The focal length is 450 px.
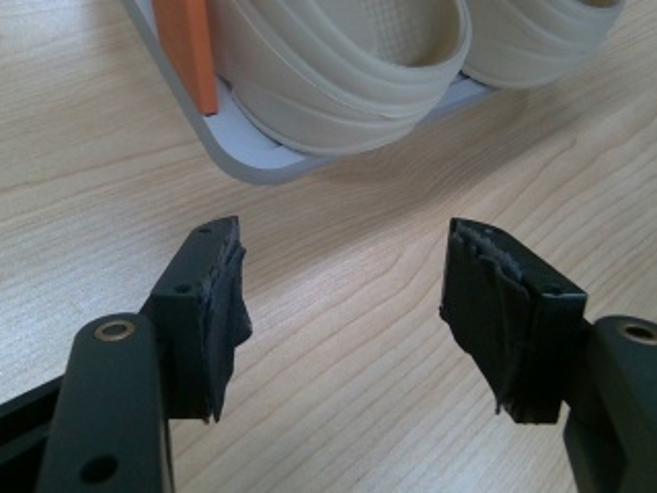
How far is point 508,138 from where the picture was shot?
9.97 inches

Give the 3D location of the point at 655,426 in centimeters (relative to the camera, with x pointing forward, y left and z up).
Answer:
(5.4, -3.8, -2.1)

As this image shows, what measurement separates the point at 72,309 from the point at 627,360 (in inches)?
5.68

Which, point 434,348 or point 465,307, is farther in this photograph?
point 434,348

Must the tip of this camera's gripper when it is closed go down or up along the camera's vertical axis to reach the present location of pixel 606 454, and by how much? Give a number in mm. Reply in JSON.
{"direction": "down", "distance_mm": 29}

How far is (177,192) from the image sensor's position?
0.167m

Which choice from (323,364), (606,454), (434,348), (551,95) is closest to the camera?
(606,454)

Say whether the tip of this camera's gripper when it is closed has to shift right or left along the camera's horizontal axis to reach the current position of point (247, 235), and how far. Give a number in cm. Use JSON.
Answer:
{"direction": "left", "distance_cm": 3.4}

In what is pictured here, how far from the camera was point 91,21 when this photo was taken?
178mm

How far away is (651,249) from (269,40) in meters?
0.248

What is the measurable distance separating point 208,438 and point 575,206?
225 millimetres

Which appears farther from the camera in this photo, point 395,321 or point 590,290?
point 590,290

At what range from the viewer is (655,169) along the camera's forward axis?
11.76 inches

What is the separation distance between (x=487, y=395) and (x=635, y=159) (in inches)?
8.04

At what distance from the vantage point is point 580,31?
0.210m

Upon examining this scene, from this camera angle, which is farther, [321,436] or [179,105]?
[179,105]

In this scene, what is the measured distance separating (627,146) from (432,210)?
0.563ft

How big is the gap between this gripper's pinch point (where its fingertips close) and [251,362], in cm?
6.5

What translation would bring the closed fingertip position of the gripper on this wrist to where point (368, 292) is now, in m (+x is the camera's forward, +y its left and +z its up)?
(0.071, -0.013, -0.017)

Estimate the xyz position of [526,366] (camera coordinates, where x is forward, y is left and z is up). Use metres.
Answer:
(0.078, -0.034, -0.021)

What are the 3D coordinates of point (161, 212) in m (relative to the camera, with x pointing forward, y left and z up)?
(0.161, 0.062, 0.013)

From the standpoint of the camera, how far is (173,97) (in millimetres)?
180

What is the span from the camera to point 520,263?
0.272 ft

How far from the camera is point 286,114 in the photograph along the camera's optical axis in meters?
0.163

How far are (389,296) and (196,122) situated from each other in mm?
105

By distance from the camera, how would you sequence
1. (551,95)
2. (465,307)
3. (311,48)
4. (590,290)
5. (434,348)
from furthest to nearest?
(551,95) > (590,290) > (434,348) > (311,48) > (465,307)

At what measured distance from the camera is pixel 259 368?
0.509 feet
